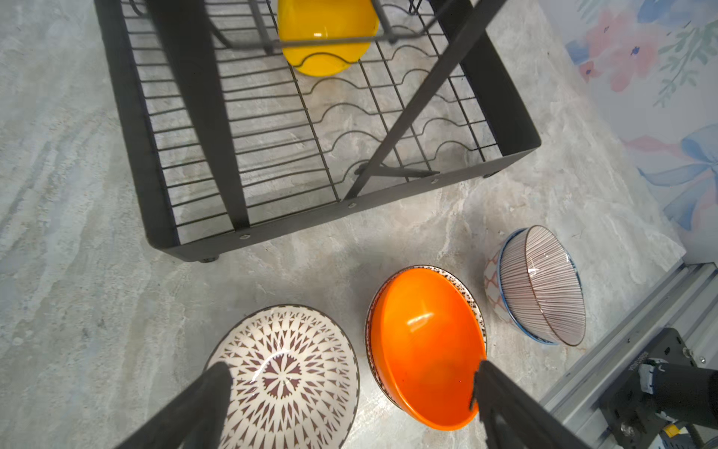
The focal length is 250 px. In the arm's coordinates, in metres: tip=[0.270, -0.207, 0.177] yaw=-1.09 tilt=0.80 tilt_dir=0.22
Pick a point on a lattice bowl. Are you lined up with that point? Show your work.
Lattice bowl: at (287, 373)
Where the gripper would land, going straight down: (310, 339)
Gap right in the image ~ -0.019 m
Gap up in the image ~ -0.027 m
Image right, in the arm's axes = (cos(yaw), sin(yaw)) = (cos(-1.09), sin(-1.09)) = (0.462, -0.887)
Image up, in the arm's axes = (-sin(yaw), cos(yaw)) = (0.887, 0.462)
Move = gap right * image right + gap up * image up = -0.019 * (0.462, -0.887) + (-0.027) * (0.887, 0.462) = (-0.033, 0.004) m
Target = tip + move = (0.270, -0.207) + (-0.033, 0.004) = (0.237, -0.203) m
Length of the move = sqrt((-0.033)**2 + 0.004**2) = 0.033 m
Lined up (within 0.02 m)? 0.033 >= 0.02, so no
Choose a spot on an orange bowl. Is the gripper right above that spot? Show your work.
Orange bowl: at (423, 350)
Where the gripper would land, going straight down: (310, 339)
Gap right in the image ~ 0.100 m
Gap up in the image ~ -0.011 m
Image right, in the arm's axes = (cos(yaw), sin(yaw)) = (cos(-1.09), sin(-1.09)) = (0.462, -0.887)
Image up, in the arm's axes = (-sin(yaw), cos(yaw)) = (0.887, 0.462)
Move = gap right * image right + gap up * image up = 0.100 * (0.462, -0.887) + (-0.011) * (0.887, 0.462) = (0.036, -0.094) m
Target = tip + move = (0.270, -0.207) + (0.036, -0.094) = (0.306, -0.301) m
Length of the move = sqrt(0.036**2 + (-0.094)**2) = 0.101 m
Lined up (within 0.02 m)? 0.101 >= 0.02, so no
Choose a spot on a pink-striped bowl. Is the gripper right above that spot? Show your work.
Pink-striped bowl: at (544, 283)
Where the gripper would land, going straight down: (310, 339)
Gap right in the image ~ 0.279 m
Gap up in the image ~ 0.050 m
Image right, in the arm's axes = (cos(yaw), sin(yaw)) = (cos(-1.09), sin(-1.09)) = (0.462, -0.887)
Image up, in the arm's axes = (-sin(yaw), cos(yaw)) = (0.887, 0.462)
Move = gap right * image right + gap up * image up = 0.279 * (0.462, -0.887) + 0.050 * (0.887, 0.462) = (0.173, -0.224) m
Target = tip + move = (0.270, -0.207) + (0.173, -0.224) = (0.443, -0.431) m
Length of the move = sqrt(0.173**2 + (-0.224)**2) = 0.283 m
Lined up (within 0.02 m)? 0.283 >= 0.02, so no
